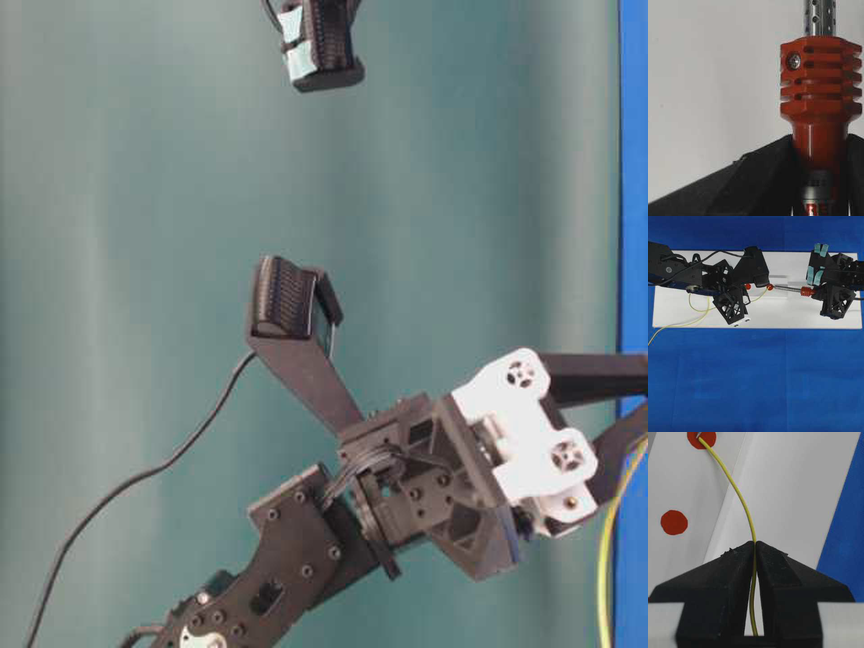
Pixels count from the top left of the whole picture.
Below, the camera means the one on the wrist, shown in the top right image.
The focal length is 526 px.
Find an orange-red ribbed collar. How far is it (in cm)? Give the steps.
Position in the image: (820, 77)
Edges: (821, 36), (821, 122)
Apparent size = 122 - 36 = 86 px
True size ≈ 2.4 cm
Distance = focal length * true size / apparent size = 526 * 2.4 / 86 = 14.7 cm
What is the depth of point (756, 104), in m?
0.210
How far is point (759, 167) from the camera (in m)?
0.113
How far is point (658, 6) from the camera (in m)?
0.206
